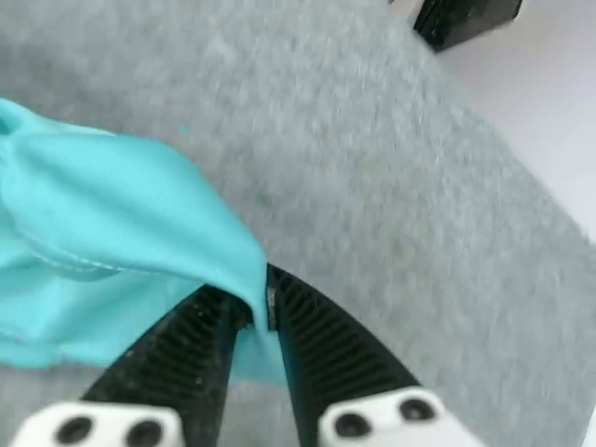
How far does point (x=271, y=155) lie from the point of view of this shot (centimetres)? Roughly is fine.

Approximately 26 cm.

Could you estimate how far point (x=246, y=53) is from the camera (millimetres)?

Approximately 254 mm.

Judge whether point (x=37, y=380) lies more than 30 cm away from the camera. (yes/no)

No.

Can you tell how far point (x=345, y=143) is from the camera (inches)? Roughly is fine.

Approximately 11 in.

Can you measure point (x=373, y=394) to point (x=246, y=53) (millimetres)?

Approximately 222 mm.

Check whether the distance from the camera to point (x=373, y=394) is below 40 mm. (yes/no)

No.

